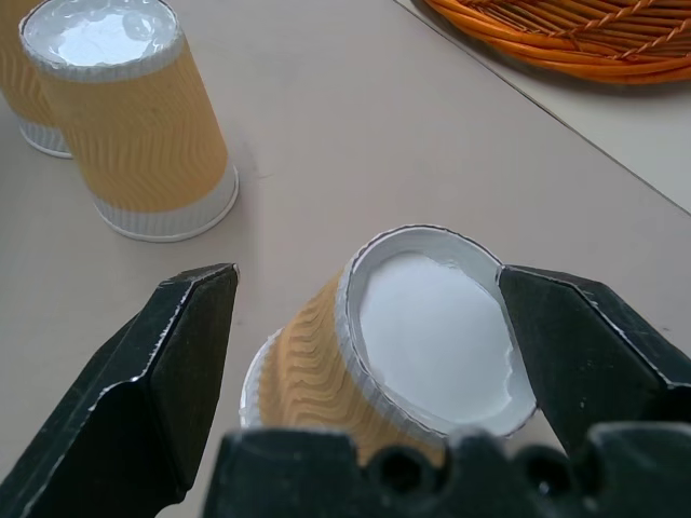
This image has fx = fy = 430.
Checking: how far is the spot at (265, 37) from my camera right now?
29.2 cm.
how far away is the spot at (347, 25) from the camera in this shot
30.8 cm.
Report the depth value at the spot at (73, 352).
16.6 cm.
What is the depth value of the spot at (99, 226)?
19.9 cm.
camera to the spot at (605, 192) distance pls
23.9 cm.
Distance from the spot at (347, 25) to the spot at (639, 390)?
31.1 cm.
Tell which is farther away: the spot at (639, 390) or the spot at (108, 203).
The spot at (108, 203).
